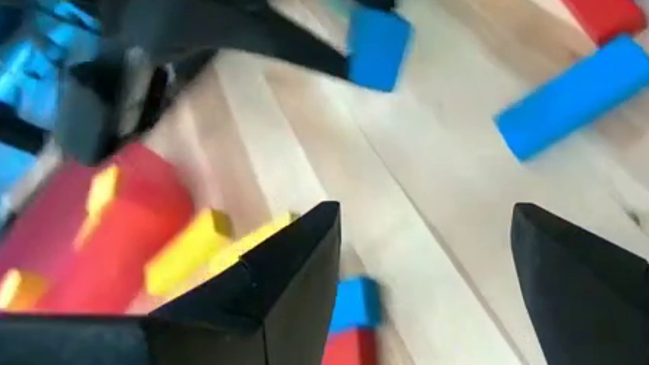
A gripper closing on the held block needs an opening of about 2 centimetres.
